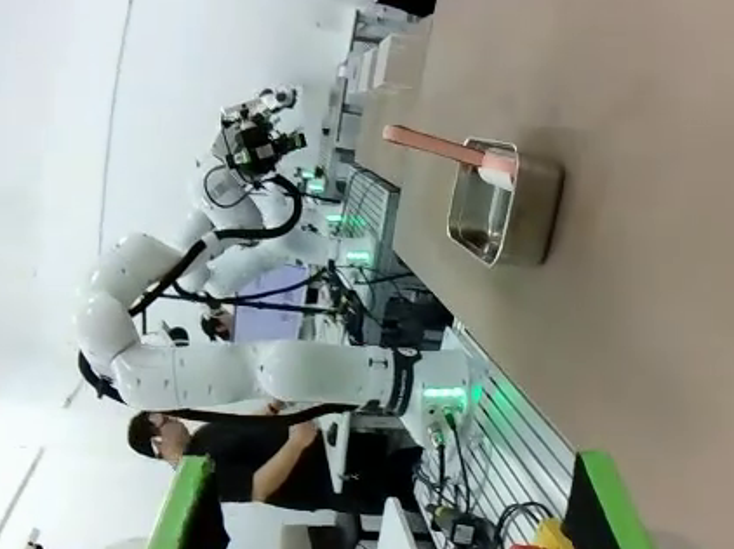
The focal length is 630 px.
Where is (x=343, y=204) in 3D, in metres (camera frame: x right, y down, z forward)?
(-0.120, -0.356, 3.178)

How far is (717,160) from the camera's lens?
38.7 cm

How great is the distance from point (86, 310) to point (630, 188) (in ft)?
2.941

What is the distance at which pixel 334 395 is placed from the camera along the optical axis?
43.22 inches

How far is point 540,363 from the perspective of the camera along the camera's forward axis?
23.97 inches

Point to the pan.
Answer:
(505,211)

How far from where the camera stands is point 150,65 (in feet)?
12.196

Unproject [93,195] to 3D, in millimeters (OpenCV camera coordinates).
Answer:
(-1815, -533, 3899)

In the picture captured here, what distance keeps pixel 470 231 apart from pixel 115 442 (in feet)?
13.086

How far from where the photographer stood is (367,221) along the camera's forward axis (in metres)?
2.515

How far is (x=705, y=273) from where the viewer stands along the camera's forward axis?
38.8cm

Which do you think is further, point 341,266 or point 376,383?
point 341,266

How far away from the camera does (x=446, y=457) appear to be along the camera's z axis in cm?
115.7

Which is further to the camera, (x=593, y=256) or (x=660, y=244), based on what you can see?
(x=593, y=256)

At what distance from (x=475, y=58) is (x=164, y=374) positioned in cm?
72.9

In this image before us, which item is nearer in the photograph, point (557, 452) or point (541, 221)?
point (541, 221)

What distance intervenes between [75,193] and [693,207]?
4.117 m

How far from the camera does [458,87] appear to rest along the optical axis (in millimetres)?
982
